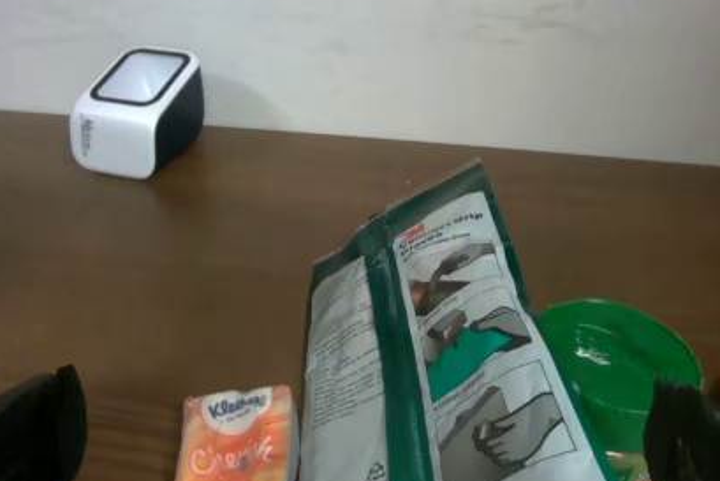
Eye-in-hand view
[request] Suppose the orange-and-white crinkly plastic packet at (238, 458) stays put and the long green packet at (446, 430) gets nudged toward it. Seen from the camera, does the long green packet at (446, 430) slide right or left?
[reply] left
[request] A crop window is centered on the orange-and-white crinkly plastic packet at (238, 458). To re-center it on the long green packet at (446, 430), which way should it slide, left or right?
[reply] right
